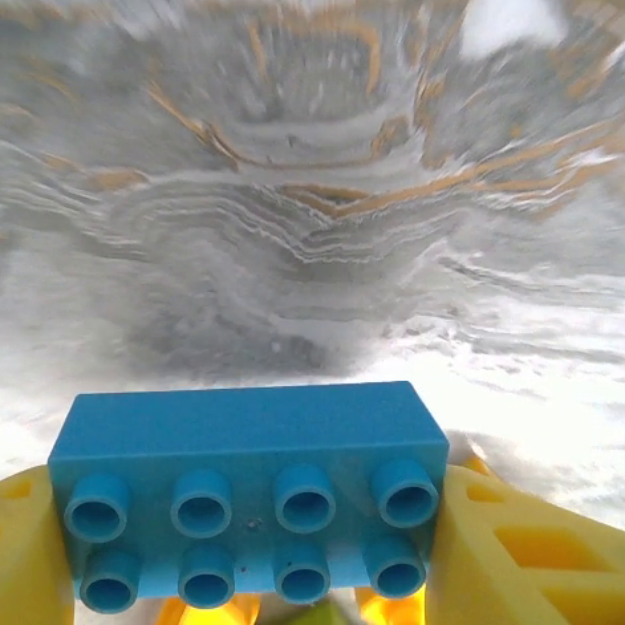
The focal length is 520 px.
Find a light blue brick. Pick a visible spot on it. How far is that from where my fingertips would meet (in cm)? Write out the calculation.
Where the fingertips would meet: pixel (247, 503), depth ≈ 9.3 cm
Light blue brick: pixel (293, 491), depth ≈ 7.7 cm
Forward = object depth - fingertip depth = 7.7 - 9.3 = -1.6 cm
Right of the fingertips ≈ 0.7 cm
Down from the fingertips ≈ -0.8 cm
Straight-line distance = sqrt(forward^2 + right^2 + down^2) = sqrt((-1.6)^2 + 0.7^2 + (-0.8)^2) = 1.9 cm
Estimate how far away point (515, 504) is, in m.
0.075
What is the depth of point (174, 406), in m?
0.092
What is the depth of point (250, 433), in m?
0.084
